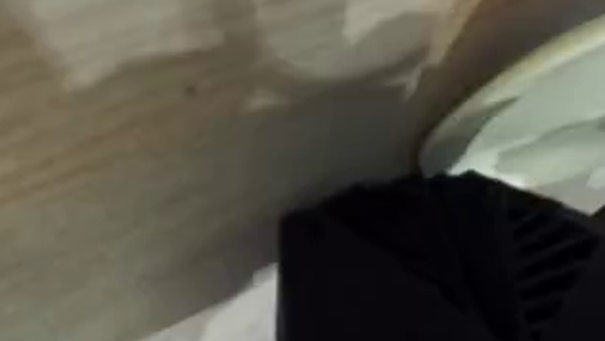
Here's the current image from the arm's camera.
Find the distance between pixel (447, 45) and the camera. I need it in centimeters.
About 16.4 centimeters.

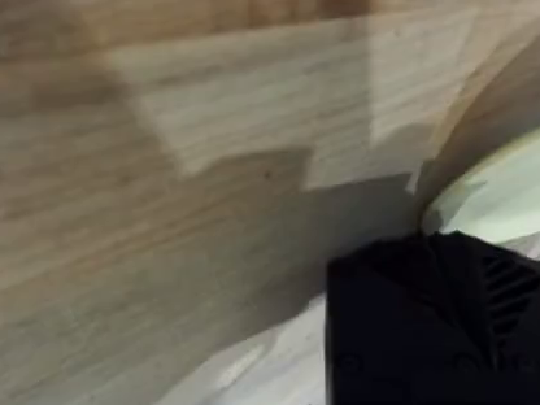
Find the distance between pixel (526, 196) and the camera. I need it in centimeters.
About 18.5 centimeters.

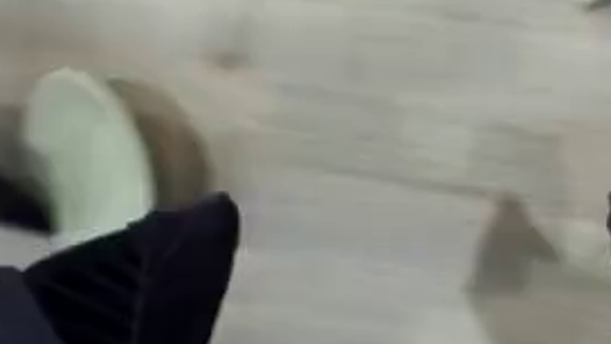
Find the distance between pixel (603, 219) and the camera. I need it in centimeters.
About 38.5 centimeters.

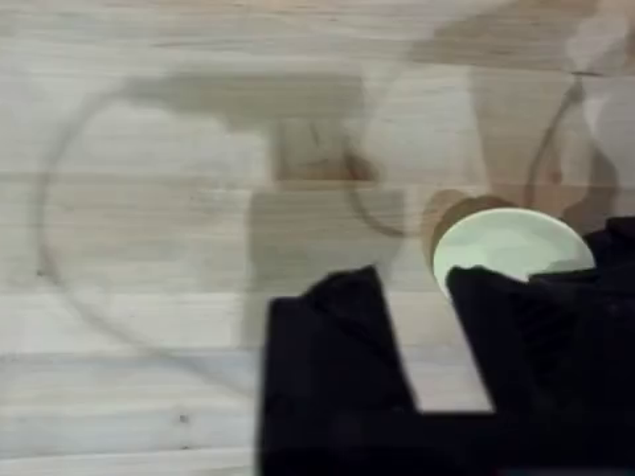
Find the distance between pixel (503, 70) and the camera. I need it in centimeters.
About 38.6 centimeters.

